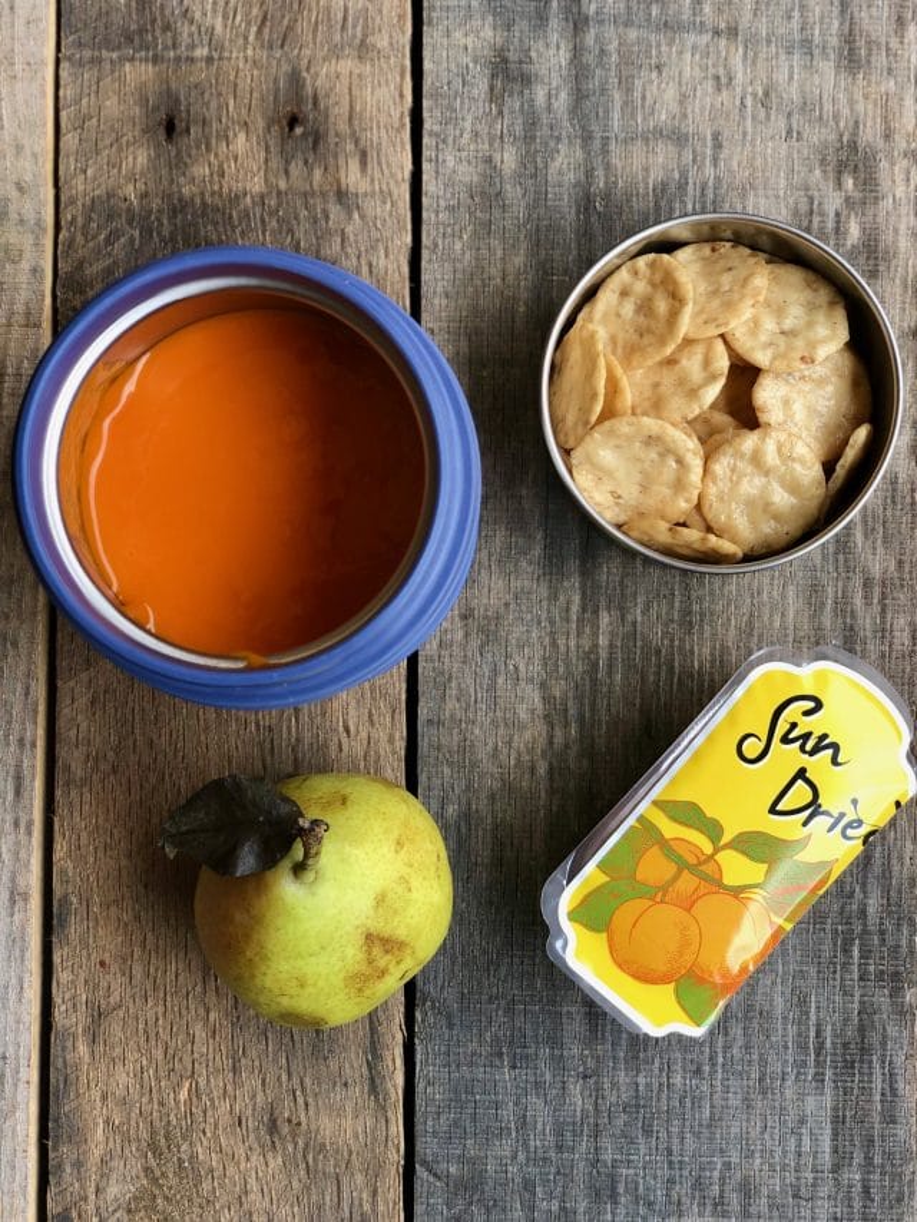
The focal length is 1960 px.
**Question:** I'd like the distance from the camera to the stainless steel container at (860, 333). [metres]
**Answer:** 0.546 meters

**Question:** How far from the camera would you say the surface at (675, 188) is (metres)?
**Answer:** 0.561 meters

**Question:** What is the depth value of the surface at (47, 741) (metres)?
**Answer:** 0.563 meters

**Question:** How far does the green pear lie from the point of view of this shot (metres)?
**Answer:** 0.502 meters

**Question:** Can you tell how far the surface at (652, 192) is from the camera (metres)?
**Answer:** 0.560 meters

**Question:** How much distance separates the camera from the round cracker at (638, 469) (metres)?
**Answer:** 0.536 meters

